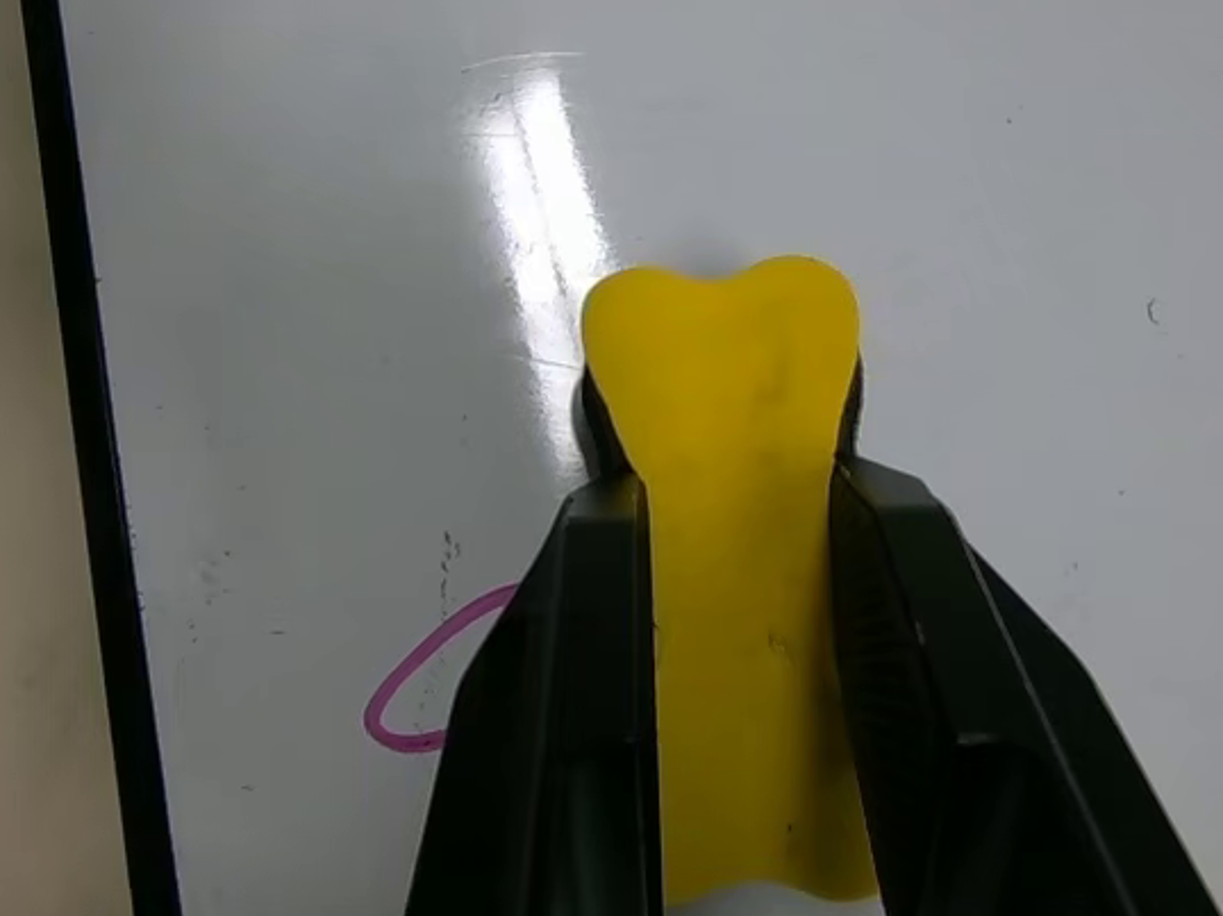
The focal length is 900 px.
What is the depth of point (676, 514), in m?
0.094
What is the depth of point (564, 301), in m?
0.121
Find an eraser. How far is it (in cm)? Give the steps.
Pixel: (724, 553)
Edges: (714, 278), (799, 888)
Size in pixels = √((799 − 714)² + (888 − 278)²) = 616 px
Actual size ≈ 6.4 cm
Distance from the camera = focal length × actual size ÷ size in pixels = 900 × 6.4 ÷ 616 = 9.4 cm
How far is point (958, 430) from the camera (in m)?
0.125
